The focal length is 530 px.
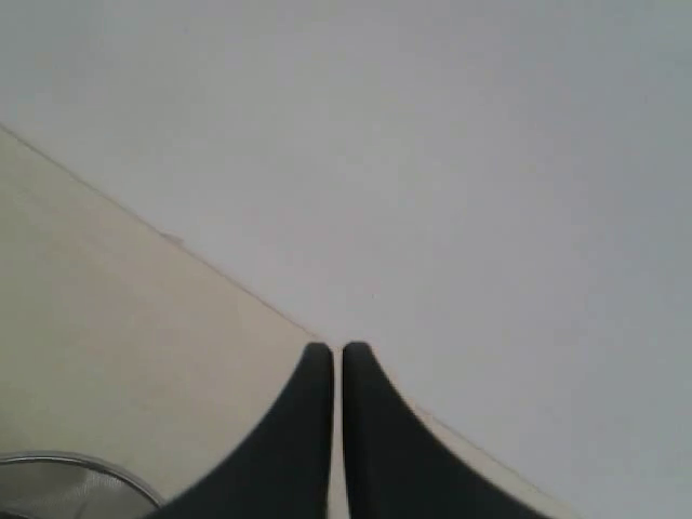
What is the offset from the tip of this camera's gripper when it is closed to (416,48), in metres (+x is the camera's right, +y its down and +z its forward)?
(0.046, -0.155, 0.227)

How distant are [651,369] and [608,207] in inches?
5.92

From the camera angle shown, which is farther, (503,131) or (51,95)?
(51,95)

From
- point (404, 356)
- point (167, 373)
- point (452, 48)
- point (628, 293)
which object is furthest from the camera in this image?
point (404, 356)

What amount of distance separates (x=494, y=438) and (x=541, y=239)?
0.796ft

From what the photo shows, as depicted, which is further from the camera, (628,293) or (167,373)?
(167,373)

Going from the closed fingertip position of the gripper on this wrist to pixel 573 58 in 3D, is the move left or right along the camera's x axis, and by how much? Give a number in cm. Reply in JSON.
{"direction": "right", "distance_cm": 13.5}

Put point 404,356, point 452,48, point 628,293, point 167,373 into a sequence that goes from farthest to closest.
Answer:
point 404,356 > point 167,373 > point 628,293 > point 452,48

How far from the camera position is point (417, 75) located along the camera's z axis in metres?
0.36

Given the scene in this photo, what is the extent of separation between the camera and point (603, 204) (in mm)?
361

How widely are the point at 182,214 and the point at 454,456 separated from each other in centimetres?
47.7

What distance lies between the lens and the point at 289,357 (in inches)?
20.20

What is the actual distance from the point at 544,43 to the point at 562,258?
0.513 ft

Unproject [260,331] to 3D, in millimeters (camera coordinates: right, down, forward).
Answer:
(-83, 90, 517)

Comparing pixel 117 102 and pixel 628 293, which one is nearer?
pixel 628 293

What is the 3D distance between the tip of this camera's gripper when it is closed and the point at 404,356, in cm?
40.7

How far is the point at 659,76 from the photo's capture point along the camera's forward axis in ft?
1.01

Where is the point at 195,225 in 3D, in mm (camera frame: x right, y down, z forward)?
(-146, -13, 518)

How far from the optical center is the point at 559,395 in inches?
18.48

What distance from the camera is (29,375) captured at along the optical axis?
400mm

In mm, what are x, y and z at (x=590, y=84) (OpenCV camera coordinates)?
(147, -92, 323)

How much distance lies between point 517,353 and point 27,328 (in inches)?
15.72

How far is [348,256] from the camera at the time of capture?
0.47 m

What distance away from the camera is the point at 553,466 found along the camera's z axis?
1.720ft

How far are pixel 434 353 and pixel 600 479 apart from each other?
201 millimetres

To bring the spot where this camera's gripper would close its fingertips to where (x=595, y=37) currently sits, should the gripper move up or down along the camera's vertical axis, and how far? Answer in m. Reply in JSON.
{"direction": "up", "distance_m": 0.147}

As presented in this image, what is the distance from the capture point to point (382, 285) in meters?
0.47
